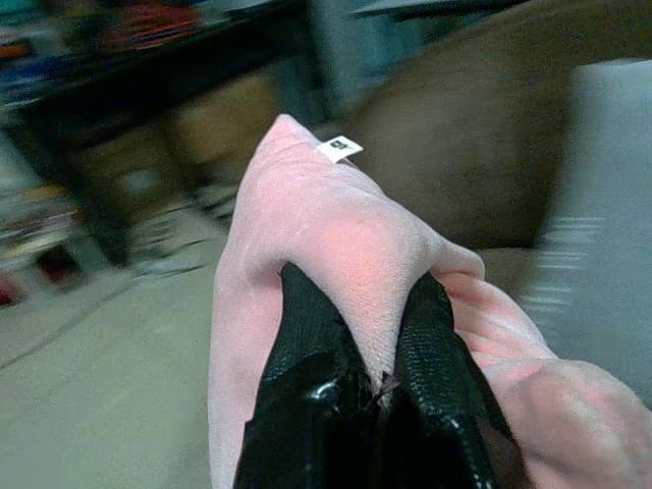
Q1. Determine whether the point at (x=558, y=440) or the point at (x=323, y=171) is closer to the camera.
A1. Going with the point at (x=558, y=440).

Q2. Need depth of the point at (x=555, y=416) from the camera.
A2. Roughly 6.0cm.

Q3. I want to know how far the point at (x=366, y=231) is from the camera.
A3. The point at (x=366, y=231) sits about 7.3cm away.

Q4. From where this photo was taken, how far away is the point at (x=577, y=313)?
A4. Maybe 43.9cm.

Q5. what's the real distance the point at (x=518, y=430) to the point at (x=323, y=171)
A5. Roughly 9.5cm.

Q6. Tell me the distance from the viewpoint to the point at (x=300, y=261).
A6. 8.1cm from the camera.

